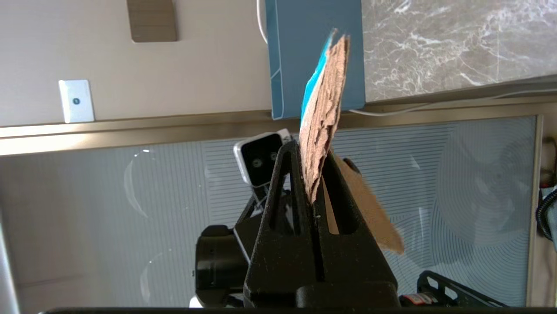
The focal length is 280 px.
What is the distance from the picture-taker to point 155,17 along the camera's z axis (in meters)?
0.605

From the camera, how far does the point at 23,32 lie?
22.14 inches

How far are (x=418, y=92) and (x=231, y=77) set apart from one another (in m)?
0.406

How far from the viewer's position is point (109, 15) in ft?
1.928

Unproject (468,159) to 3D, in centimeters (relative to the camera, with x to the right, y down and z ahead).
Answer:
(62.3, 0.7, 90.1)

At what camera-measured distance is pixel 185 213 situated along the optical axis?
722 millimetres

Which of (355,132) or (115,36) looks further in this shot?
(355,132)

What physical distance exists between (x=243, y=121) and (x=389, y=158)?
18.32 inches

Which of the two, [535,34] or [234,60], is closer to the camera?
[535,34]

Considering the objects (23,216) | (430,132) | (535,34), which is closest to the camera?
(535,34)

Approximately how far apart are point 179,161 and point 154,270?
11.80 inches

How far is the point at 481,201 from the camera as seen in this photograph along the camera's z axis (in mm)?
937

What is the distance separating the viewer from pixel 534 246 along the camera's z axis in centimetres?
96.5

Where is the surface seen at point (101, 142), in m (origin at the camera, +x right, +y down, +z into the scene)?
(-0.384, -0.033, 0.608)

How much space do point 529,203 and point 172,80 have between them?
123.6 centimetres

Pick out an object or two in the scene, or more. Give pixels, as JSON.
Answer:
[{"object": "scrap", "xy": [324, 113]}]

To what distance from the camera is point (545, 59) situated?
0.258 m

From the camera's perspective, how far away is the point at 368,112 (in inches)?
27.46
